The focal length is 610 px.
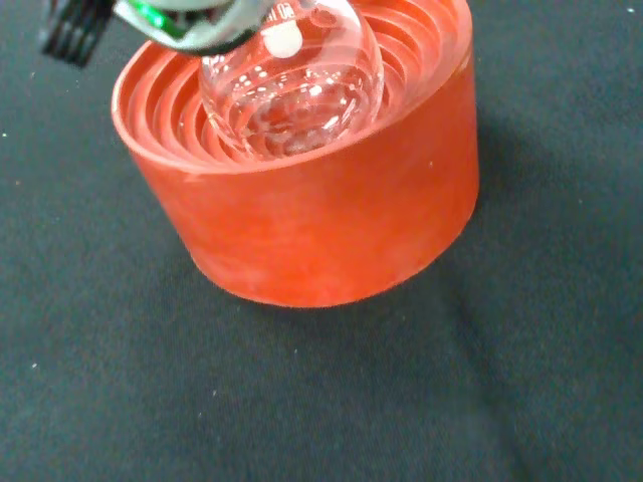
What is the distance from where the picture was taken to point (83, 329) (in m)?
0.18

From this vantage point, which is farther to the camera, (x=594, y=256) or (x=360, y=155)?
(x=594, y=256)

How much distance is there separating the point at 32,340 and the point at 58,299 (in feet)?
0.05

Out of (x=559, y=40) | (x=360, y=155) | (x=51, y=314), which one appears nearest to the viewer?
(x=360, y=155)

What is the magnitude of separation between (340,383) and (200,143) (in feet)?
0.25

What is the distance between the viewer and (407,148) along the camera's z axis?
0.14m

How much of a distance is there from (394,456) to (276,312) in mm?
51

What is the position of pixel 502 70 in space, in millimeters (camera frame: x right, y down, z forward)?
(63, -60, 217)

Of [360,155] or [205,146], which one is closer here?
[360,155]

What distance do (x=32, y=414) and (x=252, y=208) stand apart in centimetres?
8.3

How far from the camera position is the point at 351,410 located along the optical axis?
0.14 meters

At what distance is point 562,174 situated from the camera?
0.580 feet

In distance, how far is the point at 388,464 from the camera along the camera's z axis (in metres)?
0.13

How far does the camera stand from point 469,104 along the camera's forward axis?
15.3cm

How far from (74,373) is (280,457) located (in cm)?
6.6

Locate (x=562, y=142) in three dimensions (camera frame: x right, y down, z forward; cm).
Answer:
(7.1, -3.0, 18.6)

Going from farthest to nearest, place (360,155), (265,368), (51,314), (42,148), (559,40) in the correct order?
(42,148), (559,40), (51,314), (265,368), (360,155)

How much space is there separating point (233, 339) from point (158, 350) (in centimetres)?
2.1

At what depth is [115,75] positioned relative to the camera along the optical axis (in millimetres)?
282

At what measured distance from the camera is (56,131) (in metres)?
0.26

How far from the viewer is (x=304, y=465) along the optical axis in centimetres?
13.4

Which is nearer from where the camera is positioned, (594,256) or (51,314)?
(594,256)

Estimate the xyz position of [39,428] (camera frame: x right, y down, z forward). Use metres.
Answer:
(-0.072, 0.047, 0.157)
